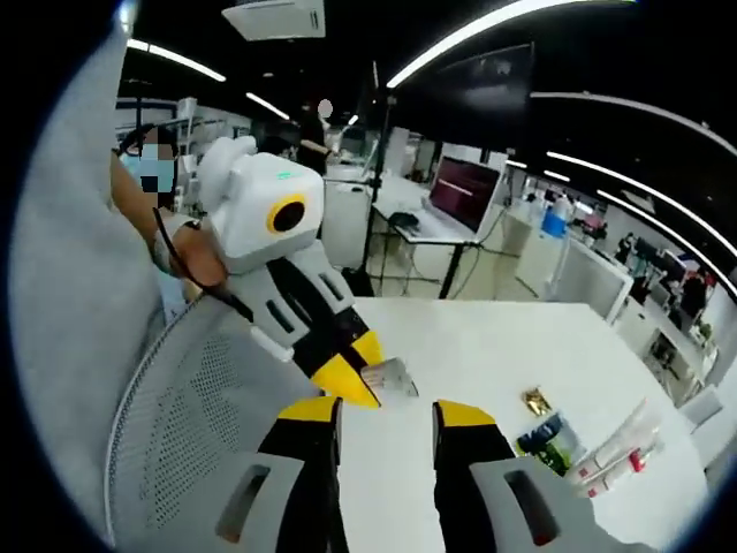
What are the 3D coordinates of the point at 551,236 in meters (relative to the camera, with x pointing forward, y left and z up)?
(2.314, -1.947, 0.605)

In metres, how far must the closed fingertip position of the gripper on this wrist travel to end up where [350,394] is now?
0.037

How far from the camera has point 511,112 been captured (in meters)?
0.424

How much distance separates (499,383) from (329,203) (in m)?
1.634

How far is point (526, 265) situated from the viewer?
104.84 inches

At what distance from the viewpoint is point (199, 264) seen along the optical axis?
0.149 metres

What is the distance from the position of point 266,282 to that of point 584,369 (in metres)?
0.741

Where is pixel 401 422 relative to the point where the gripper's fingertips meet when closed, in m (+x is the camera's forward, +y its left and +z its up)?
(0.194, -0.015, -0.142)

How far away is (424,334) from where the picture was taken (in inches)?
19.87

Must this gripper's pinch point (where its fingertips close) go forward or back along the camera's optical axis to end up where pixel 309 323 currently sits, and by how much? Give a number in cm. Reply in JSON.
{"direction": "forward", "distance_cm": 2.6}

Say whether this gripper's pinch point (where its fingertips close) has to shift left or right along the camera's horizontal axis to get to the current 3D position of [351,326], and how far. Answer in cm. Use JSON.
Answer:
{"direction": "left", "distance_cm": 3.3}

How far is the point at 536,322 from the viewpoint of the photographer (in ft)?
2.085

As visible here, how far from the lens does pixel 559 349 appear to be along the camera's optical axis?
53.2 cm

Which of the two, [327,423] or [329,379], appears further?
[329,379]

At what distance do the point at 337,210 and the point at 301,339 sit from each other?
170.8cm

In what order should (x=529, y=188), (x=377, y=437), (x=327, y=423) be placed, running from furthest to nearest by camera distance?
(x=529, y=188) > (x=377, y=437) > (x=327, y=423)

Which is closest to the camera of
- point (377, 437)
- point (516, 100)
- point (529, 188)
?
point (377, 437)

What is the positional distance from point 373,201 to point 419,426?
137.8 centimetres

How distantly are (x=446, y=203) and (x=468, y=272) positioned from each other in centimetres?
203.9

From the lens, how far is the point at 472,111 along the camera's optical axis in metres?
0.567

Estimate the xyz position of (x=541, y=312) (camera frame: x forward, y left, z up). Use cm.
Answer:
(69.4, -53.0, -8.1)

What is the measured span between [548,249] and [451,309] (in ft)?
8.160

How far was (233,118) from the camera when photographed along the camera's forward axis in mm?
3279

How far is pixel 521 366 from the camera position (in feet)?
1.506

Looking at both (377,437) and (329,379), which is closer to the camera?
(329,379)

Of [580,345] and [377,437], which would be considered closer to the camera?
[377,437]

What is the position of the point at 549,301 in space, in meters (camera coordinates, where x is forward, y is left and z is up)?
(1.171, -0.956, -0.073)
